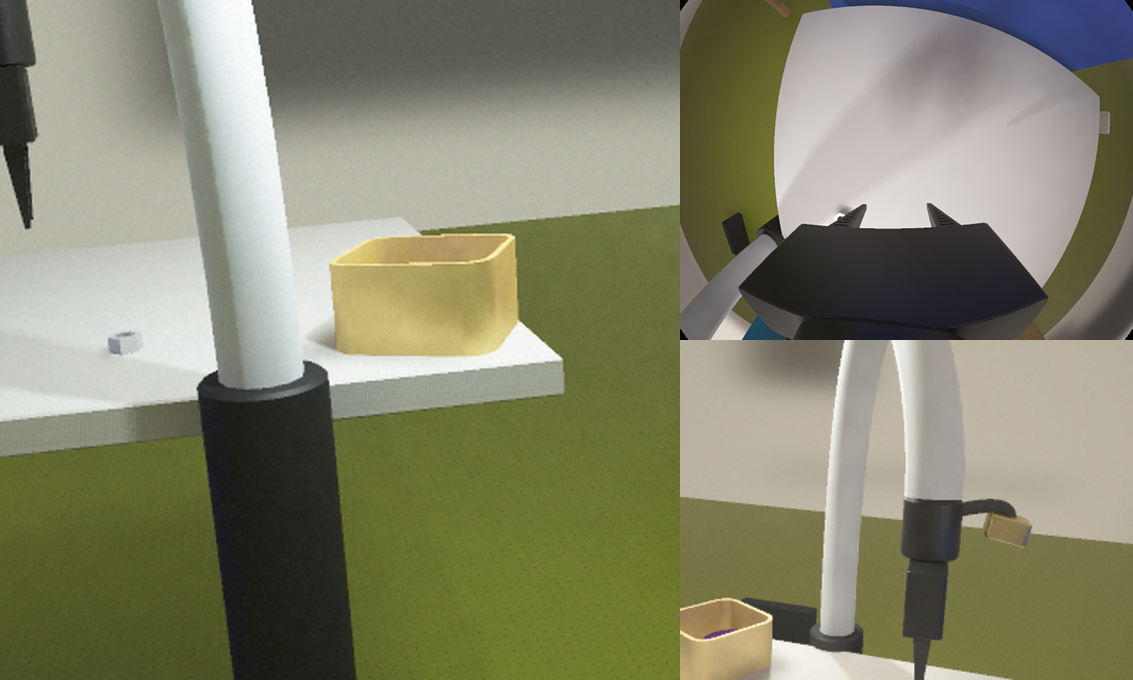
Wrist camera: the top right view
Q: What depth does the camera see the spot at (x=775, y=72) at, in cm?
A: 78.0 cm.
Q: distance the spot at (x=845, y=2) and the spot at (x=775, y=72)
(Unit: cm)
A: 89.5 cm.
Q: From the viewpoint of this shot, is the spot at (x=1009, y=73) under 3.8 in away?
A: No.
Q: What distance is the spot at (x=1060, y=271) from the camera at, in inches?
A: 47.9 in.
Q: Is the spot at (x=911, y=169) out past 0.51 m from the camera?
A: No.
